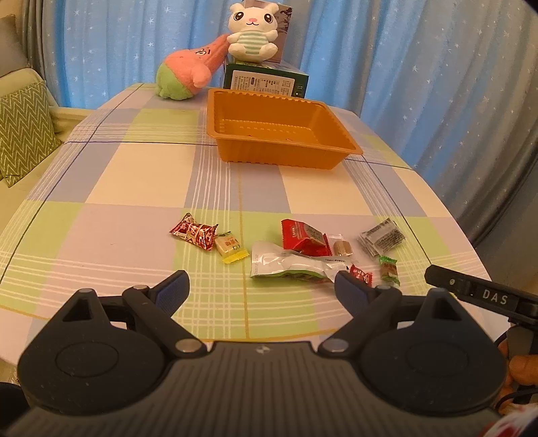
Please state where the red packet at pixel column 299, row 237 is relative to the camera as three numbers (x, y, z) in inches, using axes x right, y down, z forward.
(1.6, 1.1, 10.7)

